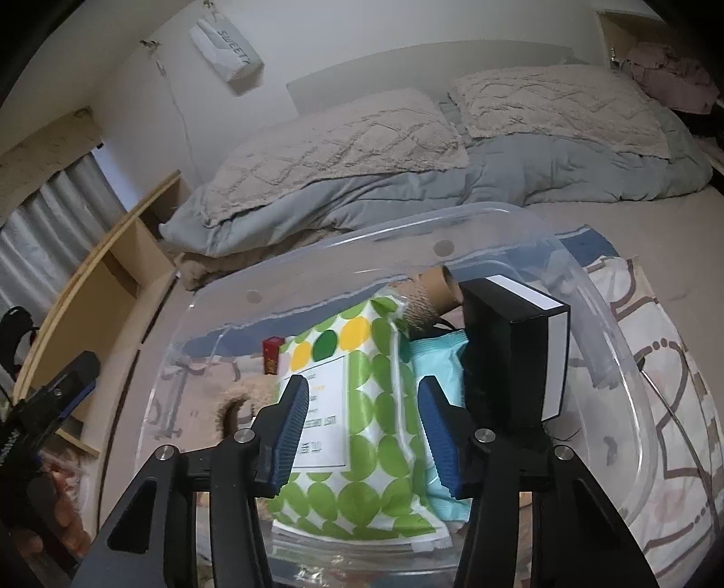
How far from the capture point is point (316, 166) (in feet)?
1.867

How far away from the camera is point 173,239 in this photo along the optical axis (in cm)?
58.7

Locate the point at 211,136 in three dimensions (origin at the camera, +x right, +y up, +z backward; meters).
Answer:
(-0.591, 0.674, -0.802)

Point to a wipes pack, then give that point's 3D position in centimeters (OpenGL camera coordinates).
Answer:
(362,407), at (-0.1, -5.5, -15.2)

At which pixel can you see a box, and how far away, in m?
(520,357), 0.158 m

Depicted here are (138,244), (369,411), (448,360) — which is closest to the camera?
(369,411)

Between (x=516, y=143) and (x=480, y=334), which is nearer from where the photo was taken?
(x=480, y=334)

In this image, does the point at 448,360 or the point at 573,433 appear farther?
the point at 573,433

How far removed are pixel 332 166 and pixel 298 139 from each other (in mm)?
167

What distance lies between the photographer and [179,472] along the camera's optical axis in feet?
0.180

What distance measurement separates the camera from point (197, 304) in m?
0.285

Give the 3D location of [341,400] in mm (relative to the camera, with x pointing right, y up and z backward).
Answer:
(-14, -54, -162)

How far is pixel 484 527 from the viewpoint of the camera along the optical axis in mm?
41

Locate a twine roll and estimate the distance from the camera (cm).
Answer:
(430, 294), 22.9 cm

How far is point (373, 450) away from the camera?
136 mm

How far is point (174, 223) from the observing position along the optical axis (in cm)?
58.8

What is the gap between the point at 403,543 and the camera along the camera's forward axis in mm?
113

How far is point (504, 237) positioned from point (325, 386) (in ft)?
0.635

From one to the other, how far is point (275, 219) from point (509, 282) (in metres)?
0.528

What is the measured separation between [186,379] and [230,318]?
0.091 metres
